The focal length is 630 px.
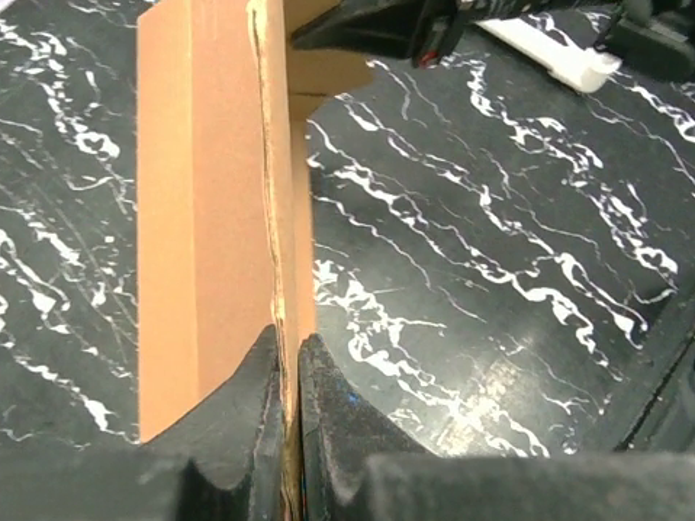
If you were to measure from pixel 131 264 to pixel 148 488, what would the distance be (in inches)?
22.02

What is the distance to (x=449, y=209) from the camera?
0.62 m

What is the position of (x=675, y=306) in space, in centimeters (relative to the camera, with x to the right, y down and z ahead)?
(31.6, 4.5, 62.6)

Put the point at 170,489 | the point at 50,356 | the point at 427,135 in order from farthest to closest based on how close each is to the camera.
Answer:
the point at 427,135
the point at 50,356
the point at 170,489

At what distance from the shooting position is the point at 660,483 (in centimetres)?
3.4

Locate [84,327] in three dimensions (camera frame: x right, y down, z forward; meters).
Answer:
(-0.232, 0.059, 0.537)

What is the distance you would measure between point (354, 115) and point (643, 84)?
322mm

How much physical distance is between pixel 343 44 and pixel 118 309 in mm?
303

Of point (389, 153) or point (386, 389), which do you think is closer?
point (386, 389)

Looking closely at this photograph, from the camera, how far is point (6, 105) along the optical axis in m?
0.59

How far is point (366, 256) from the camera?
594mm

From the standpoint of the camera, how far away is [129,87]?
0.61 m

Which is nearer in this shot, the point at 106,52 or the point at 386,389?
the point at 386,389

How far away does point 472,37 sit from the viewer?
2.253 ft

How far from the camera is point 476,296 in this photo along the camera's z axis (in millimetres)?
599

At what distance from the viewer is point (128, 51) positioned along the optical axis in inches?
24.50

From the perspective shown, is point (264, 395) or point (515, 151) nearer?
point (264, 395)

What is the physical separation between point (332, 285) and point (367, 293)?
0.03 metres

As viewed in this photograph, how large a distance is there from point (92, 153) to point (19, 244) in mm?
109

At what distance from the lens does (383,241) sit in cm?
60.2

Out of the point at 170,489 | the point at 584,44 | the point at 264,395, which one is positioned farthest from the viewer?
the point at 584,44

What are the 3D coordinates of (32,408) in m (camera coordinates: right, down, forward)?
(-0.267, 0.125, 0.511)

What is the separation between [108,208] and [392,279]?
274 millimetres
